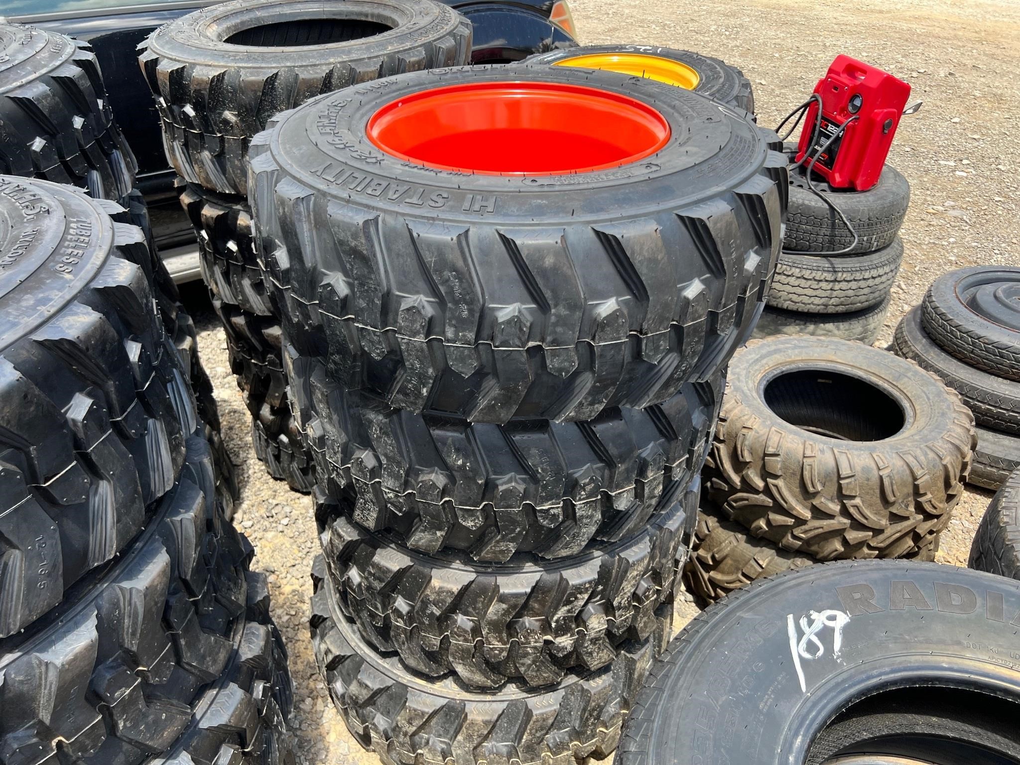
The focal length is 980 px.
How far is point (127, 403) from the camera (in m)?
1.174
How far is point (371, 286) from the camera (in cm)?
126.6
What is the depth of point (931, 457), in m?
1.822
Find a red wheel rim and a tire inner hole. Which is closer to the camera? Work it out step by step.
Red wheel rim: pixel (518, 130), depth ≈ 161.8 cm
Tire inner hole: pixel (307, 33), depth ≈ 227.2 cm
Comparison: 161.8 < 227.2
Closer: red wheel rim
